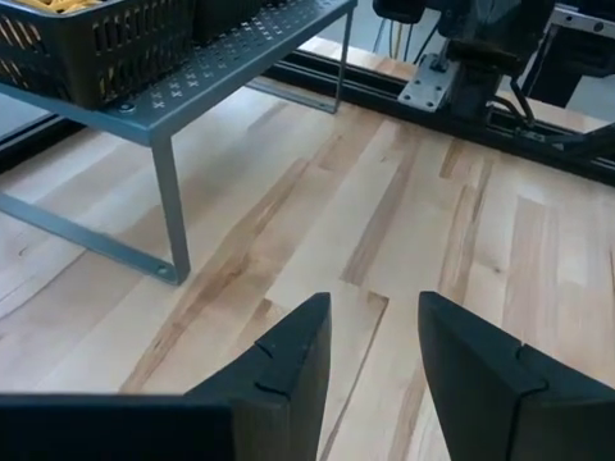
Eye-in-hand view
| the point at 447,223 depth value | 39.0 cm |
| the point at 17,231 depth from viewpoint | 34.7 cm |
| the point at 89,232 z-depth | 34.9 cm |
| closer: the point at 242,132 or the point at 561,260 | the point at 561,260 |
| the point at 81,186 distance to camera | 39.0 cm |
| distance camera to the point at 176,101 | 24.2 cm |
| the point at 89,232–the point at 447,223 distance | 31.4 cm |
